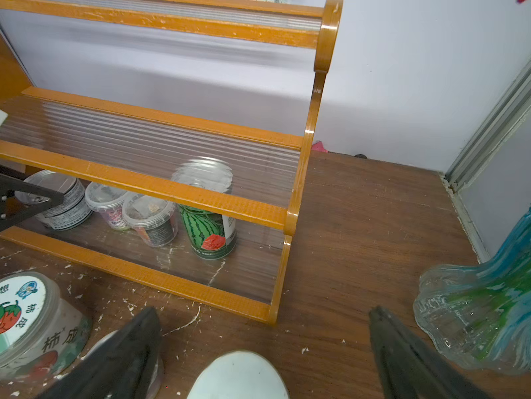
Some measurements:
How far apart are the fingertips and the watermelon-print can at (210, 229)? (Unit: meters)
0.206 m.
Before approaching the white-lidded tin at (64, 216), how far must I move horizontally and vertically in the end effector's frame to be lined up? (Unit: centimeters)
Left 31.3 cm; down 9.9 cm.
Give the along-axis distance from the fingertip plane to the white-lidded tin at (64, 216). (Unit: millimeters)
233 mm.
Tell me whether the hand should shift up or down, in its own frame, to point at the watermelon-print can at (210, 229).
Down.
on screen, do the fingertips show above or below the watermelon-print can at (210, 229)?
Below.
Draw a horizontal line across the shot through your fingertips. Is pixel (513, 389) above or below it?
Below.
